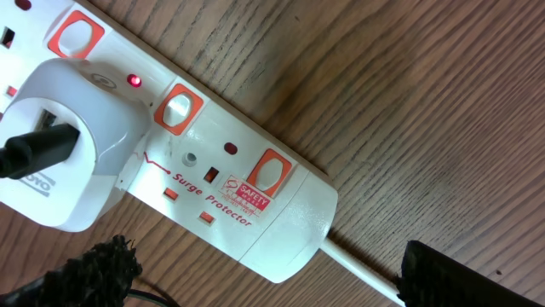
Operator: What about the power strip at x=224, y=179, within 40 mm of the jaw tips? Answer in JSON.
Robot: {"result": false}
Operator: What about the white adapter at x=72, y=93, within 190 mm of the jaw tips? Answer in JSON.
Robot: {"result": true}
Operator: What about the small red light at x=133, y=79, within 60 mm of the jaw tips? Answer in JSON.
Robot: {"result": false}
